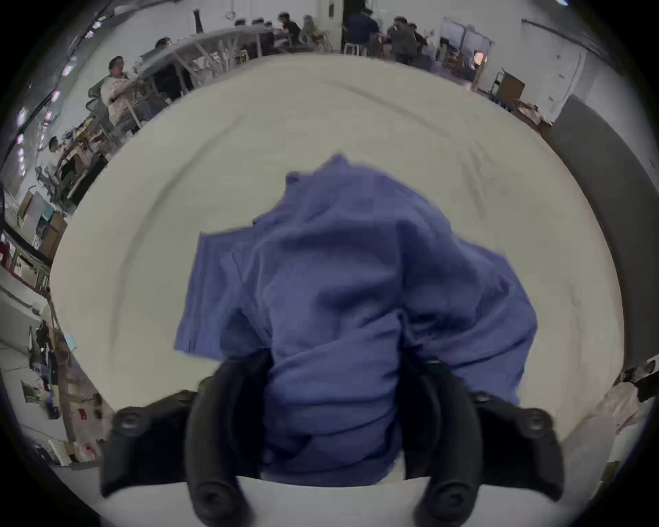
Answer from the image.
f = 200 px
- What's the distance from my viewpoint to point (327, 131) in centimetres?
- Approx. 22 centimetres
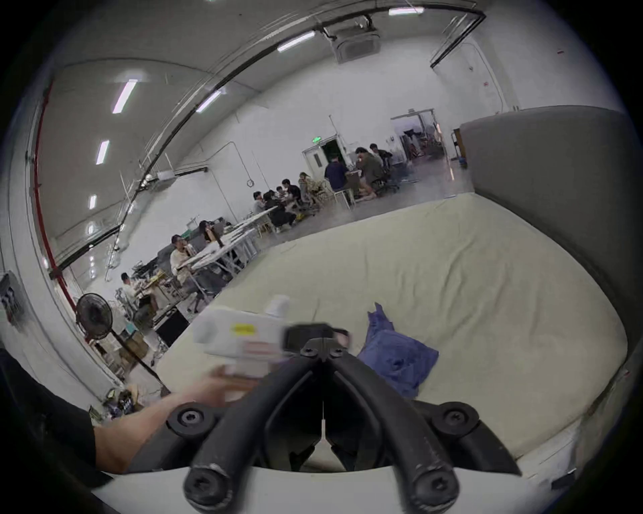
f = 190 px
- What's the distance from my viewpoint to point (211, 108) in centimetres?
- Approx. 490 centimetres
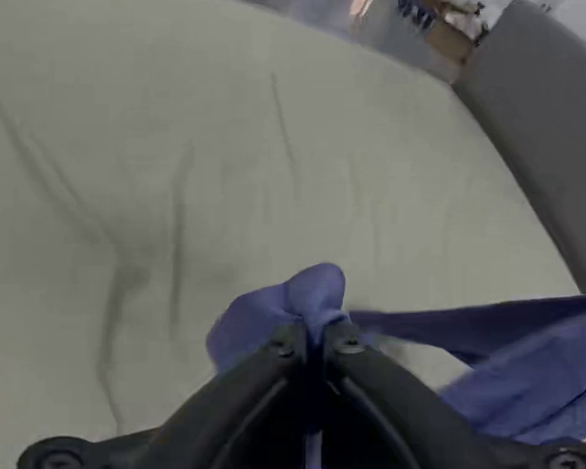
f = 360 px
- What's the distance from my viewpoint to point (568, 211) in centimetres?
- Approx. 86 centimetres
